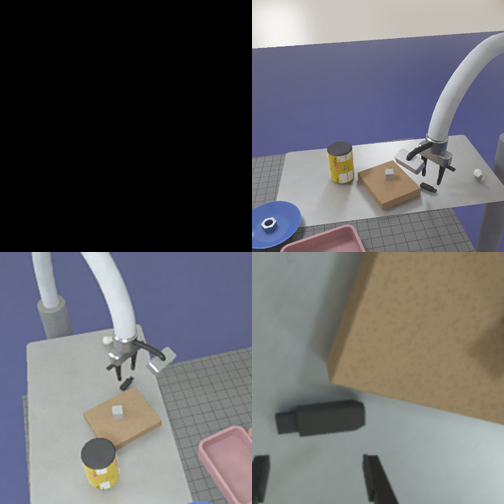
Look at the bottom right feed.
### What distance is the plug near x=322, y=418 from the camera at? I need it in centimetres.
16.9 cm from the camera.

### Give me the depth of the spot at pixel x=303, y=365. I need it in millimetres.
Somewhere near 162 mm.

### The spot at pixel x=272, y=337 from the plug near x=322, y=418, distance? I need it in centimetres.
It comes to 5.2 cm.

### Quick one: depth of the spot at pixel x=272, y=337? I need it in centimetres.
15.1 cm from the camera.

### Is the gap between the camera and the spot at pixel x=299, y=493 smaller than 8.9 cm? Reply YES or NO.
NO

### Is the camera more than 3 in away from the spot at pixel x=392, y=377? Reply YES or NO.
YES

